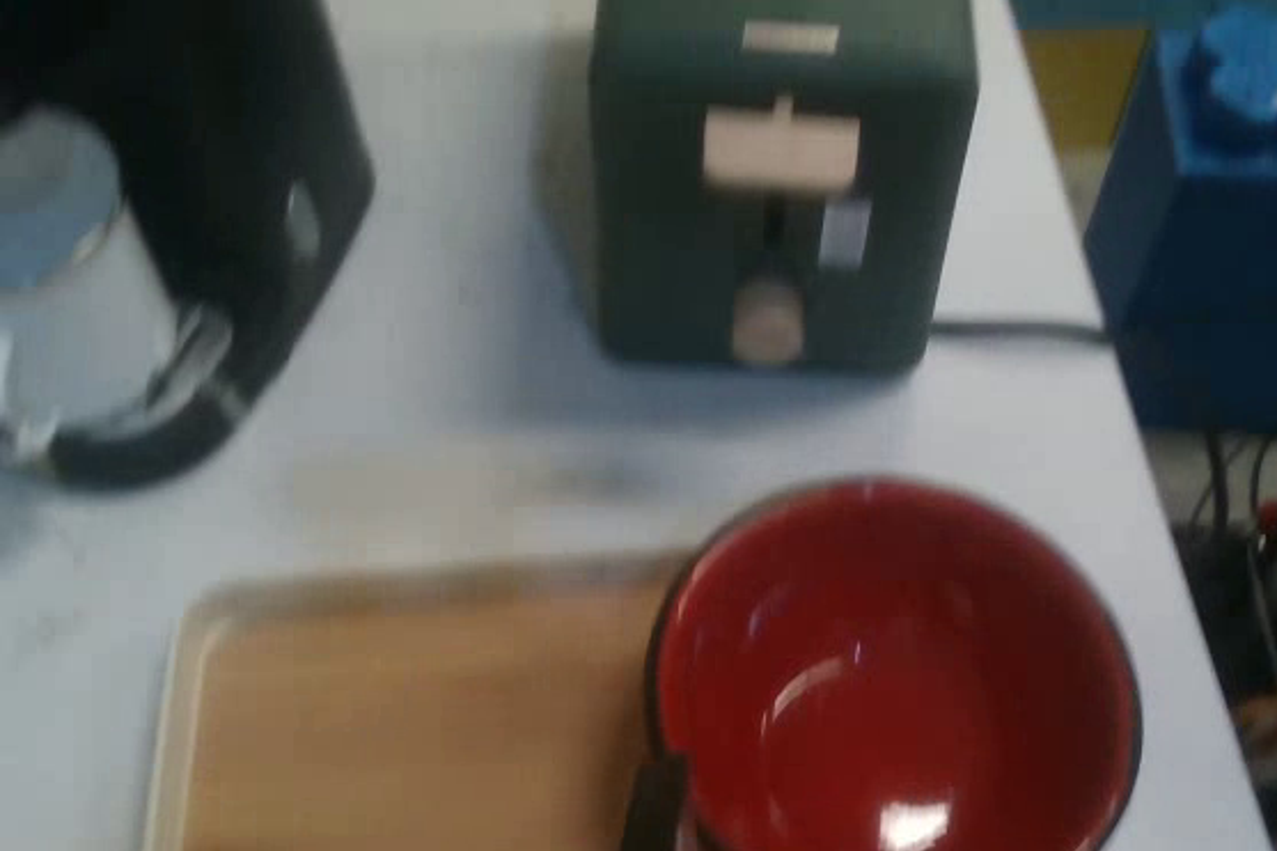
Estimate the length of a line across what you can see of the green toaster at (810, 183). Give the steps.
Actual size: about 12.5 cm
Endpoints: (597, 183), (959, 183)
Size in pixels = 959 - 597 = 362 px
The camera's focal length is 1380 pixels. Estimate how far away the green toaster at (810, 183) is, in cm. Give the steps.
Distance = focal length * actual size / size in pixels = 1380 * 12.5 / 362 = 47.7 cm
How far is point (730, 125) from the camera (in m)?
0.44
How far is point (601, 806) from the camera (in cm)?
46.8
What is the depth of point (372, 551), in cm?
51.7
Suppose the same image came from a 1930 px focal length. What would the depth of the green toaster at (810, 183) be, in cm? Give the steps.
Distance = focal length * actual size / size in pixels = 1930 * 12.5 / 362 = 66.6 cm
